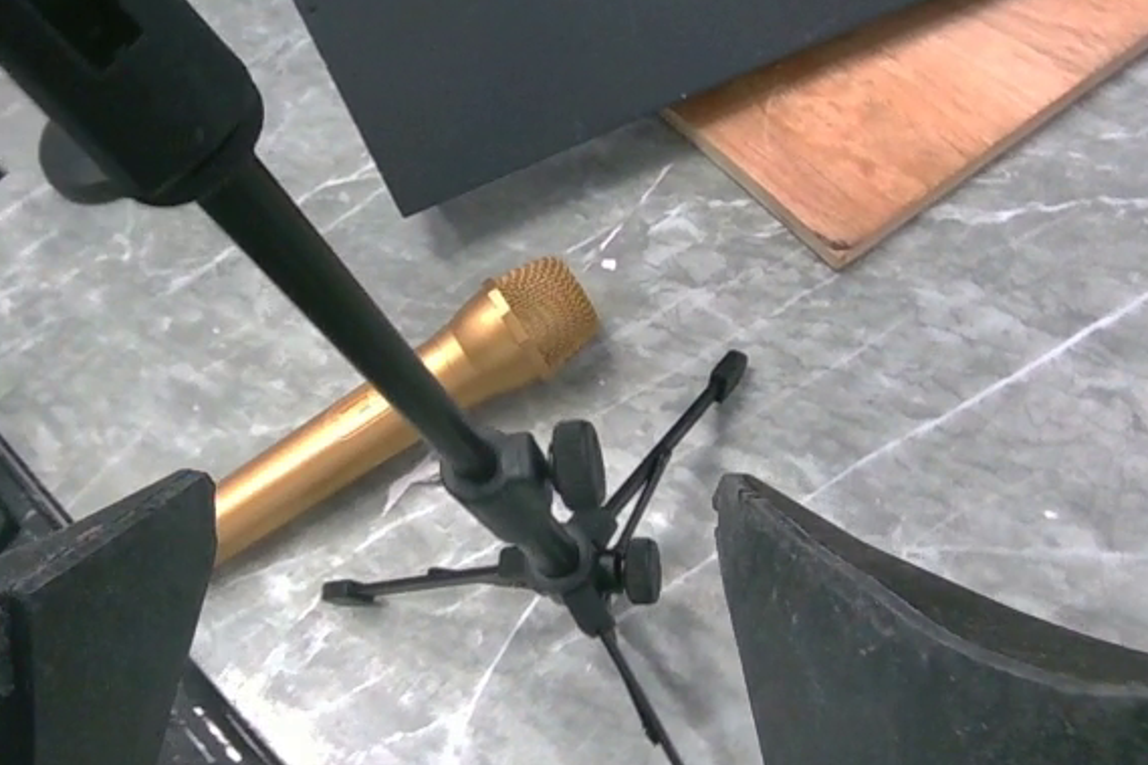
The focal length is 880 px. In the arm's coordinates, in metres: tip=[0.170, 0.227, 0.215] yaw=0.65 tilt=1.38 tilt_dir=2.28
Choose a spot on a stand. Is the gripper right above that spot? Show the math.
Stand: pixel (624, 568)
Going straight down, the gripper lands at: (633, 664)
Offset right in the image: about 0.004 m
Offset up in the image: about 0.026 m
Image right, in the arm's axes = (cos(yaw), sin(yaw)) = (cos(0.65), sin(0.65)) = (0.796, 0.605)
Image up, in the arm's axes = (-sin(yaw), cos(yaw)) = (-0.605, 0.796)
Move = offset right * image right + offset up * image up = 0.004 * (0.796, 0.605) + 0.026 * (-0.605, 0.796) = (-0.013, 0.023) m
New position = tip + move = (0.170, 0.227) + (-0.013, 0.023) = (0.157, 0.250) m
Distance to move = sqrt((-0.013)^2 + 0.023^2) = 0.026 m
Lined up (within 0.02 m)? 0.026 >= 0.02, so no
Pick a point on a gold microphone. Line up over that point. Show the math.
Gold microphone: pixel (523, 325)
Going straight down, the gripper lands at: (633, 664)
Offset right in the image: about -0.033 m
Offset up in the image: about 0.133 m
Image right, in the arm's axes = (cos(yaw), sin(yaw)) = (cos(0.65), sin(0.65)) = (0.796, 0.605)
Image up, in the arm's axes = (-sin(yaw), cos(yaw)) = (-0.605, 0.796)
Move = offset right * image right + offset up * image up = -0.033 * (0.796, 0.605) + 0.133 * (-0.605, 0.796) = (-0.107, 0.086) m
New position = tip + move = (0.170, 0.227) + (-0.107, 0.086) = (0.063, 0.313) m
Distance to move = sqrt((-0.107)^2 + 0.086^2) = 0.137 m
Lined up before moving (within 0.02 m)? 0.137 >= 0.02, so no
